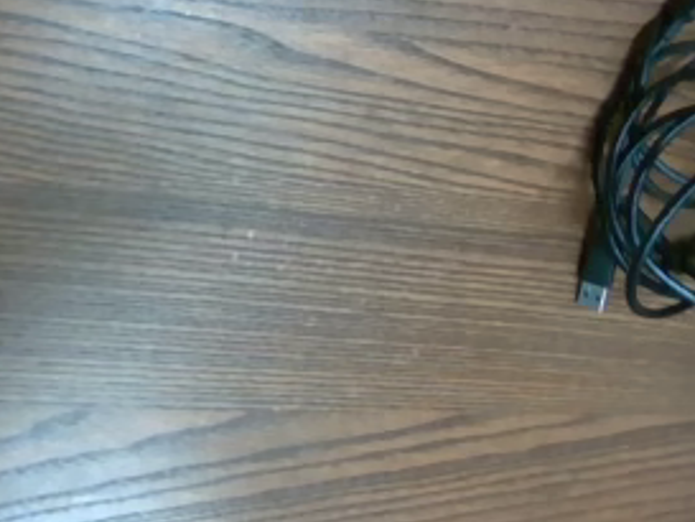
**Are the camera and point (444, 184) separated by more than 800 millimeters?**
No.

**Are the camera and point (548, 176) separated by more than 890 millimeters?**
No.

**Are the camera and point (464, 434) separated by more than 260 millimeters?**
Yes.

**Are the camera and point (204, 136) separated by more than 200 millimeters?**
Yes.

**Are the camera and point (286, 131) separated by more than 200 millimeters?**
Yes.

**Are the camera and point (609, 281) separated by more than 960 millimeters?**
No.

